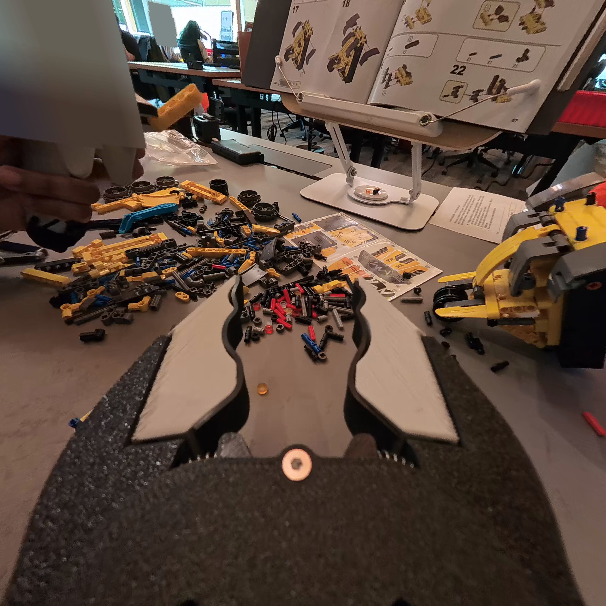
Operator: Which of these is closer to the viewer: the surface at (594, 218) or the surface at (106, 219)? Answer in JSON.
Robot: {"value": "surface at (594, 218)"}
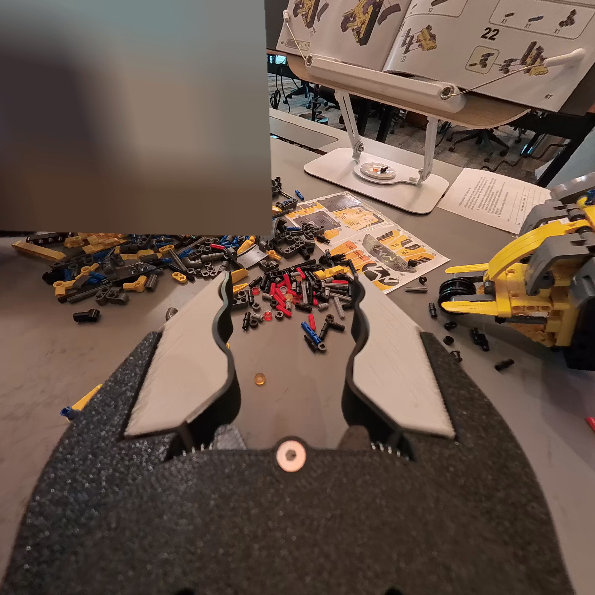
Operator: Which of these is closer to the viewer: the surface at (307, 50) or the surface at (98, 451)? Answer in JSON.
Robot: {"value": "surface at (98, 451)"}
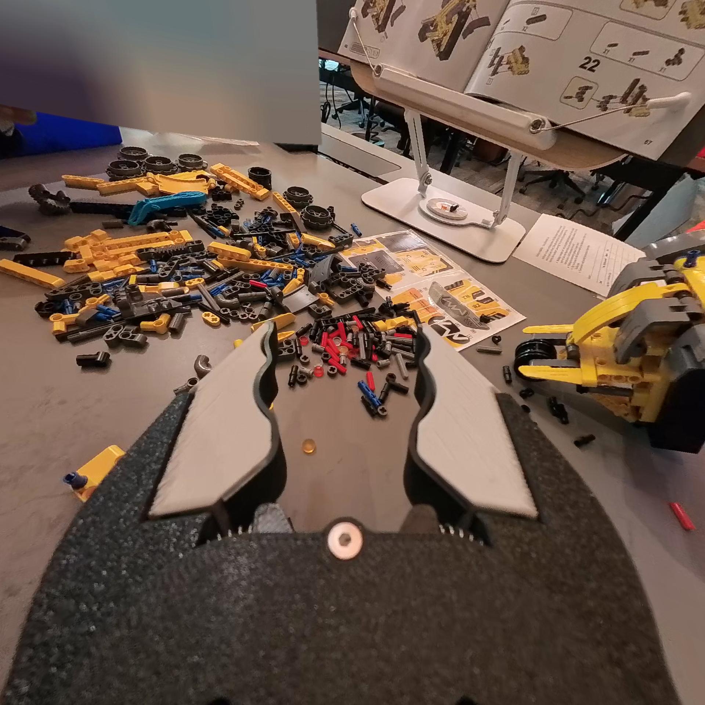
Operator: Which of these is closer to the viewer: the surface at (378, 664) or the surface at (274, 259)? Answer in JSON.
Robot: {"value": "surface at (378, 664)"}
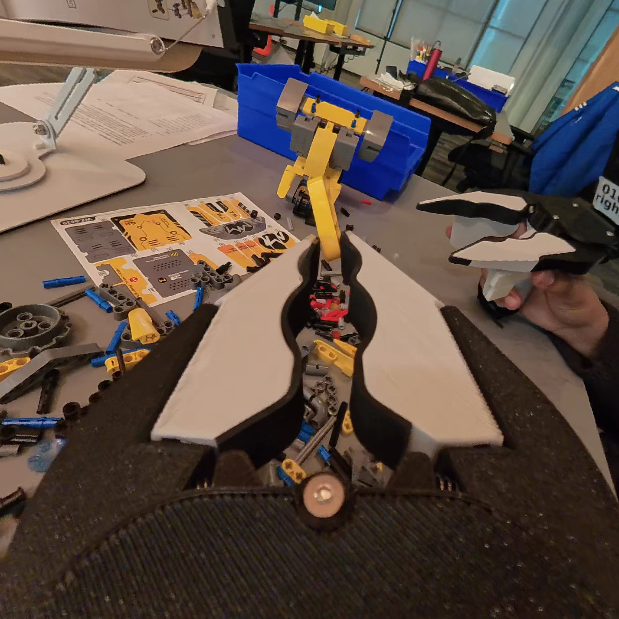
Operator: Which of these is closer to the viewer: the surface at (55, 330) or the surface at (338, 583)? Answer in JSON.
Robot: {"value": "surface at (338, 583)"}
